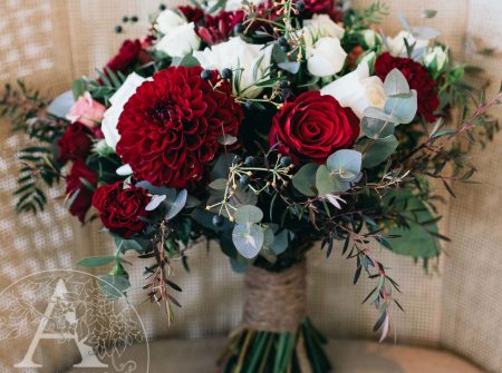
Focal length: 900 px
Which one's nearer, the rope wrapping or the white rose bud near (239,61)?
The white rose bud.
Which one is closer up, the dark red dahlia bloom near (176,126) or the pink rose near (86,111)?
The dark red dahlia bloom.
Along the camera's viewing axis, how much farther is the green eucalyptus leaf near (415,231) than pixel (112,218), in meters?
0.243 m.
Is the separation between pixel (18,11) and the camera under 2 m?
Yes.
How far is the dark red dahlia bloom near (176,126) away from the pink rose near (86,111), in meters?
0.206 m.
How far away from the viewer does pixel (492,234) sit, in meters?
1.153 m.
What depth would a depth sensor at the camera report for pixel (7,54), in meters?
1.070 m.
